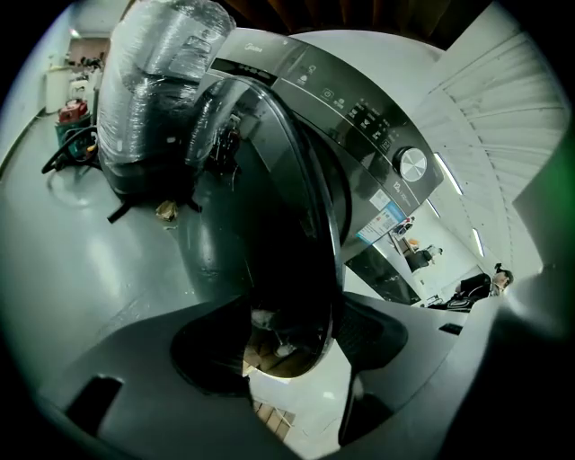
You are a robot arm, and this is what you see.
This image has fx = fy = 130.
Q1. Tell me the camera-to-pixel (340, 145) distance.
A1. In camera coordinates, pixel (340, 145) has a depth of 210 millimetres.

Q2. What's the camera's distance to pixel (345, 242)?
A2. The z-distance from the camera to pixel (345, 242) is 318 millimetres.

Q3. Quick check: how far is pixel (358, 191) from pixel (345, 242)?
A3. Straight-line distance, pixel (358, 191) to pixel (345, 242): 128 millimetres.

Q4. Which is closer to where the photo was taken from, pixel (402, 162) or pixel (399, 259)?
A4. Of pixel (402, 162) and pixel (399, 259), nearest the camera position is pixel (402, 162).

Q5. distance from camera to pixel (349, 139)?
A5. In this image, the depth of pixel (349, 139) is roughly 201 millimetres.

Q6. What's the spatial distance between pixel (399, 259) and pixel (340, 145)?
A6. The vector from pixel (399, 259) to pixel (340, 145) has a length of 725 millimetres.

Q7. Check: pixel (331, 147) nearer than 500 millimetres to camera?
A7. yes

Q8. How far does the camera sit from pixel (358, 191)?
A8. From where the picture was taken, pixel (358, 191) is about 247 millimetres away.

